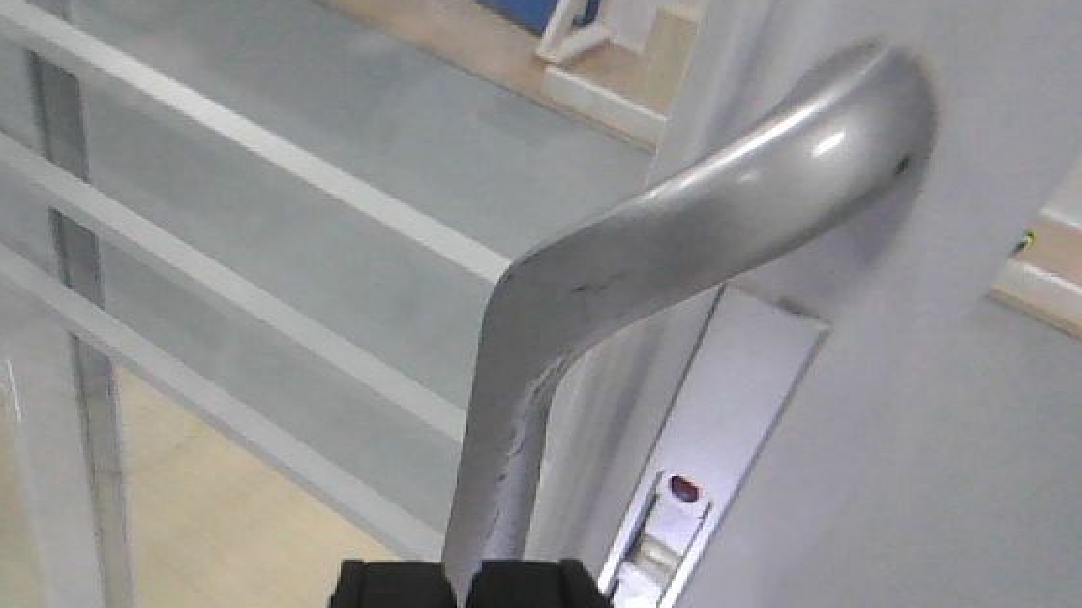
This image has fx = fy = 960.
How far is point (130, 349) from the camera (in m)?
0.44
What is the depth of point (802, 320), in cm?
25.1
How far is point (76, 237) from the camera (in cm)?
42.9
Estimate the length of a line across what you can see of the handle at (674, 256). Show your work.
Physical span ≈ 14.7 cm
Edges: (461, 460), (895, 46)
Apparent span = √((895 - 461)² + (460 - 46)²) = 600 px
